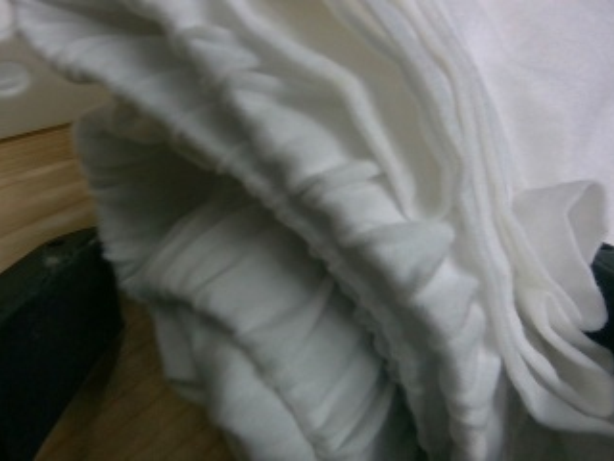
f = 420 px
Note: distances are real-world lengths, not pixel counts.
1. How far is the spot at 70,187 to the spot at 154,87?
6.3 cm
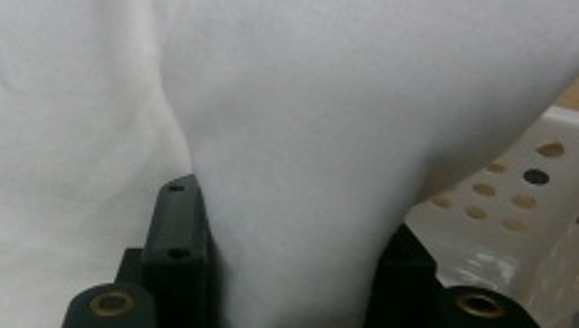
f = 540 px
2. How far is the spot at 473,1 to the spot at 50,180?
7.1 cm
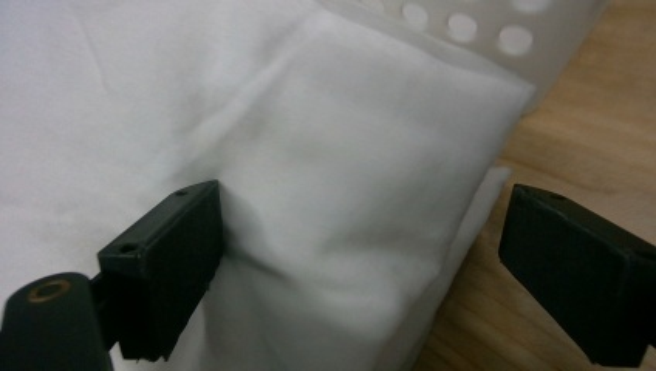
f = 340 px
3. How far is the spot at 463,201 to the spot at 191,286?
6.8 cm
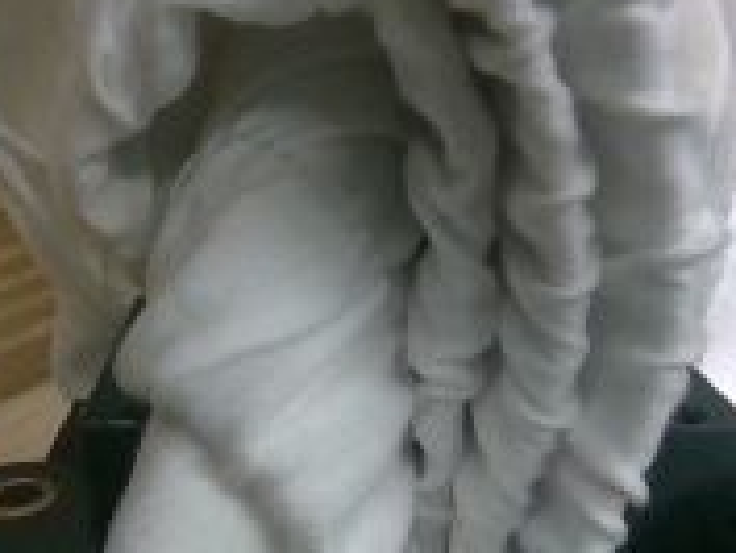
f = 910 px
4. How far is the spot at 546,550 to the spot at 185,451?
3.0 cm
